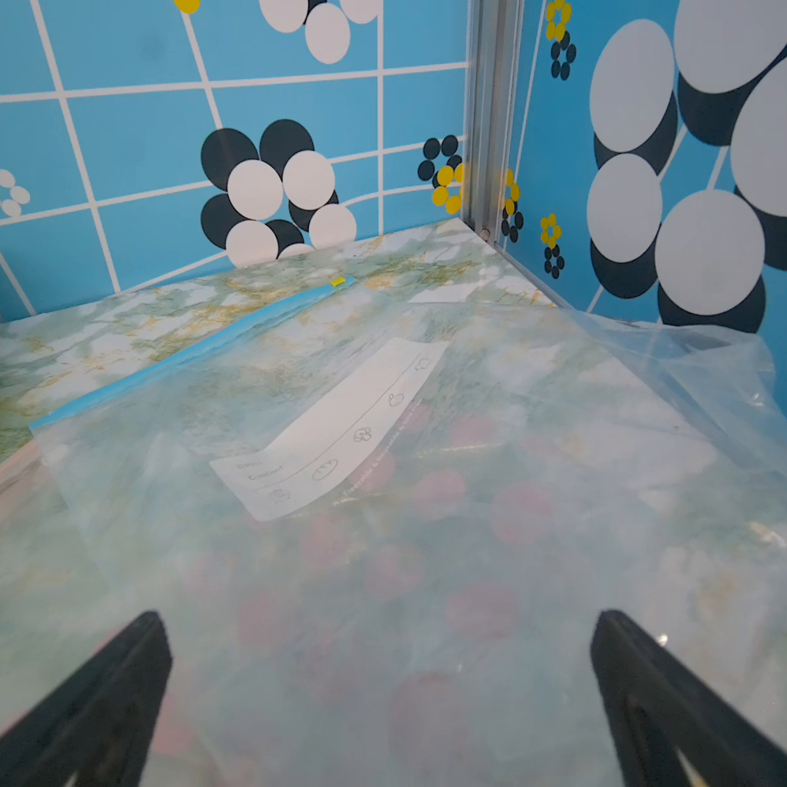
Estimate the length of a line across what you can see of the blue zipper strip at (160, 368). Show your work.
Actual size ~ 27.8 cm
Edge pixels: (32, 430), (352, 277)
Size in the image = sqrt((352 - 32)**2 + (430 - 277)**2) = 355 px
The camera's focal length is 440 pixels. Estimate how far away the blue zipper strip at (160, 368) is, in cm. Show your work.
Distance = focal length * actual size / size in the image = 440 * 27.8 / 355 = 34.5 cm
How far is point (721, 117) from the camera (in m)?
0.283
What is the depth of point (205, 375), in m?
0.335
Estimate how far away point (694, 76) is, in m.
0.294
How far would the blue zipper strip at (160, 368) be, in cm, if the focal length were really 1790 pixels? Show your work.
Distance = focal length * actual size / size in the image = 1790 * 27.8 / 355 = 140.2 cm
